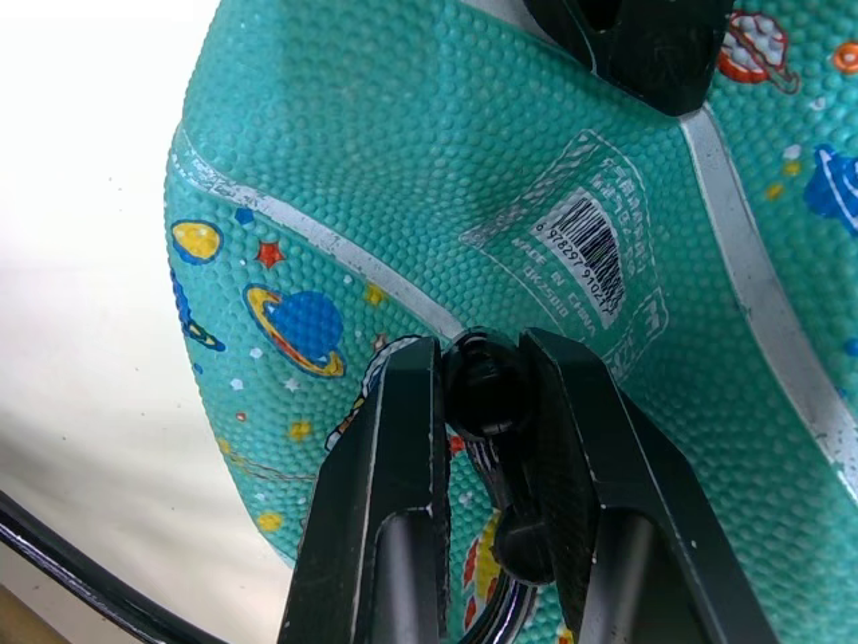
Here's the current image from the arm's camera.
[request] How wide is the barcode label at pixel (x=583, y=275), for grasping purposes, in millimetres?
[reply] 11 millimetres
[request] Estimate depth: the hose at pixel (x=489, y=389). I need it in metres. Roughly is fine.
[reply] 0.09 metres
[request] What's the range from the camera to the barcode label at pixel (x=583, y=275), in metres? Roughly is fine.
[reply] 0.11 metres
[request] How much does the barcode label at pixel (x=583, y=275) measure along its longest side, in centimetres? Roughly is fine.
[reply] 2 centimetres
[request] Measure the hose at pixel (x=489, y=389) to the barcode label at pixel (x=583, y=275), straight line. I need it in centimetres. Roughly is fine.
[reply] 3 centimetres
